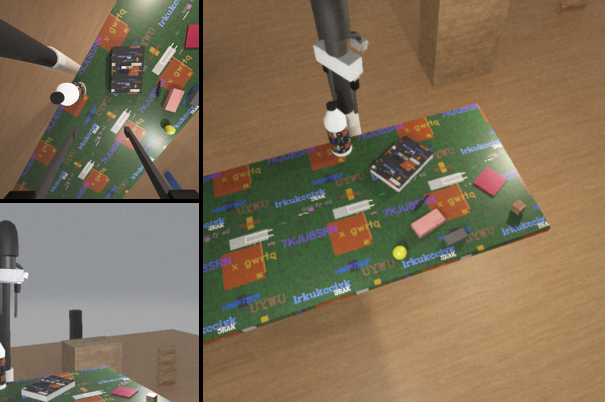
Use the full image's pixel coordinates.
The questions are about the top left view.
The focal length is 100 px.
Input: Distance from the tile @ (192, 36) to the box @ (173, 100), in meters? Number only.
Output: 0.251
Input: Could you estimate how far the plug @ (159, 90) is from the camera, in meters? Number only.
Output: 0.418
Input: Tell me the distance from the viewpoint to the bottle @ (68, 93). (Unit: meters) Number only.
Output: 0.264
